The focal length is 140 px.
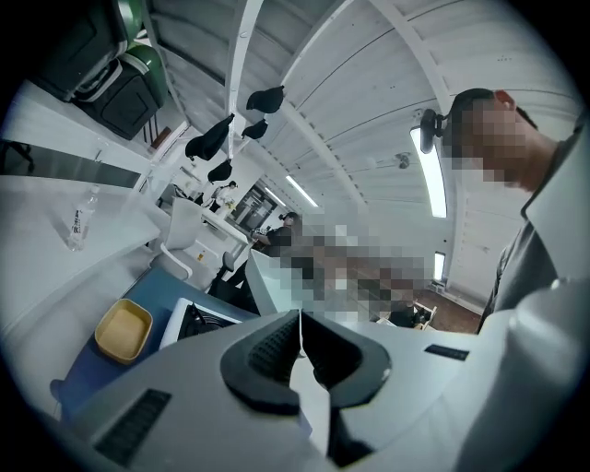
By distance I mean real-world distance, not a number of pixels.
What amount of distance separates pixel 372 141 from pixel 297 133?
143.9 centimetres

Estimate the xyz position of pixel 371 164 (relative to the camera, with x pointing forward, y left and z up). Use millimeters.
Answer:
(1638, -1007, 978)

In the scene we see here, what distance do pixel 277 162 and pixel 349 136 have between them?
99.15 inches

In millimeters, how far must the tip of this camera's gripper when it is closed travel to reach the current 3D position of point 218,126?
755

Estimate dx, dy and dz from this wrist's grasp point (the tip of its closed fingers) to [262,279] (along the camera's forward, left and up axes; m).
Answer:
(0.095, 0.060, -0.013)

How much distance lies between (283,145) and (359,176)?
74.38 inches

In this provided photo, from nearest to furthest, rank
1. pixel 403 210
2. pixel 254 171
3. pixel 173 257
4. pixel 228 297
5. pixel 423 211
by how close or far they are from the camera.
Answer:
pixel 173 257 < pixel 228 297 < pixel 423 211 < pixel 403 210 < pixel 254 171

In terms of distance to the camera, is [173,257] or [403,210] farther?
[403,210]

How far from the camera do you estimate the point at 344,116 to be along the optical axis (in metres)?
1.490

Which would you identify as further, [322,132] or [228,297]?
[322,132]

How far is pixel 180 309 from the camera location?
12.83 inches

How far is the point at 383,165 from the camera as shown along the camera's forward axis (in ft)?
5.806

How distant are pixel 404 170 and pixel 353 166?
0.881 m

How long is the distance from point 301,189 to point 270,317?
11.838 feet

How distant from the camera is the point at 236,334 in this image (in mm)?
66

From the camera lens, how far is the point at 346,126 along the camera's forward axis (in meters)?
1.627

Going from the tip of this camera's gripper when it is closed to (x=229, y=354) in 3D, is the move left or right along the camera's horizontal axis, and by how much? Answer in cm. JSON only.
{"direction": "left", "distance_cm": 3.8}

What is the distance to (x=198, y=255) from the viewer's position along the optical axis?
1859 millimetres

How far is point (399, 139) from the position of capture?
4.159 feet

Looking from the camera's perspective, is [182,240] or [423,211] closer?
[182,240]

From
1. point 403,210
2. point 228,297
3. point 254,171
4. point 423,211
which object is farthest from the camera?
point 254,171

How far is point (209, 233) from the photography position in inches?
141.27

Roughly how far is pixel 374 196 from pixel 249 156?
3.970m

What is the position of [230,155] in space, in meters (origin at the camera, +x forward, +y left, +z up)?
(1.099, 0.607, 0.744)

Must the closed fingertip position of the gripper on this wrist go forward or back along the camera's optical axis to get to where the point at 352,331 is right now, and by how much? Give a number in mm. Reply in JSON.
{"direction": "back", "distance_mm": 42}

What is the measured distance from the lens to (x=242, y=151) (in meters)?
4.008

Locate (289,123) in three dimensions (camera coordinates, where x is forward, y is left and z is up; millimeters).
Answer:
(1972, 112, 1920)
